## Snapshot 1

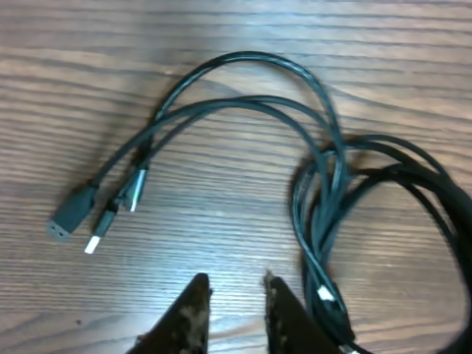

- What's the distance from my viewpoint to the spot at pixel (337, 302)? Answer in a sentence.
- The spot at pixel (337, 302) lies at roughly 8.1 in from the camera.
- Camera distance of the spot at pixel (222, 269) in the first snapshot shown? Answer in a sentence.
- The distance from the camera to the spot at pixel (222, 269) in the first snapshot shown comes out to 8.4 in.
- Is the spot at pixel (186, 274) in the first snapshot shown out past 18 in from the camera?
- No
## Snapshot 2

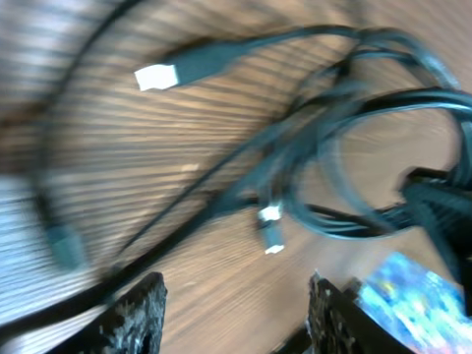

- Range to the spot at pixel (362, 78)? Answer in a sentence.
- The scene depth at the spot at pixel (362, 78) is 8.9 in.
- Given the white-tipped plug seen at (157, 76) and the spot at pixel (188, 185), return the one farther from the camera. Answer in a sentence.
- Between the white-tipped plug seen at (157, 76) and the spot at pixel (188, 185), the one lying at greater depth is the spot at pixel (188, 185).
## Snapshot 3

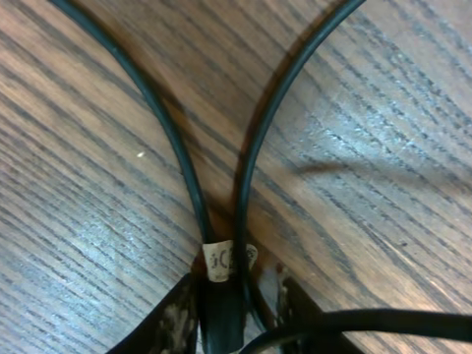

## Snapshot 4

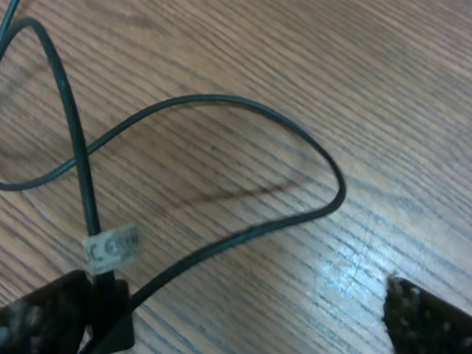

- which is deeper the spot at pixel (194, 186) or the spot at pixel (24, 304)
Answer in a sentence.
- Given the spot at pixel (194, 186) and the spot at pixel (24, 304), the farther one from the lens is the spot at pixel (194, 186).
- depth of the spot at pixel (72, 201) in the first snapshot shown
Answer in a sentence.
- The spot at pixel (72, 201) in the first snapshot shown sits 7.1 in from the camera.
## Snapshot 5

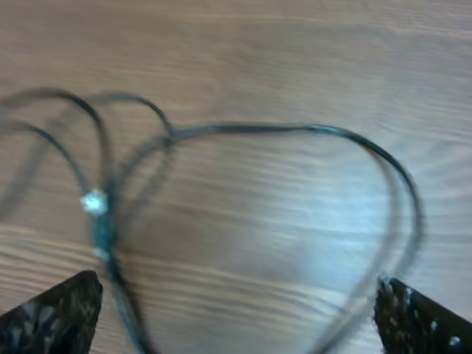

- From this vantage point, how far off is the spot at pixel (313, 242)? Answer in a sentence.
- Measured from the camera, the spot at pixel (313, 242) is 9.2 in away.
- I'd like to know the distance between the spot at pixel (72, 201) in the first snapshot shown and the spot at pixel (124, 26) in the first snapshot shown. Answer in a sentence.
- The straight-line distance between the spot at pixel (72, 201) in the first snapshot shown and the spot at pixel (124, 26) in the first snapshot shown is 3.9 in.
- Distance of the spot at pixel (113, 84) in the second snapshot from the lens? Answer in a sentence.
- The z-distance from the camera to the spot at pixel (113, 84) in the second snapshot is 3.9 in.
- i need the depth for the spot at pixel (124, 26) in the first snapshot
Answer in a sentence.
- The distance between the lens and the spot at pixel (124, 26) in the first snapshot is 6.3 in.
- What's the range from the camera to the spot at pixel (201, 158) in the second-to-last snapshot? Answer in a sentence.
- The distance from the camera to the spot at pixel (201, 158) in the second-to-last snapshot is 7.1 in.
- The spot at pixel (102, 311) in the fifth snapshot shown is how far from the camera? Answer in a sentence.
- Relative to the camera, the spot at pixel (102, 311) in the fifth snapshot shown sits at a depth of 9.4 in.
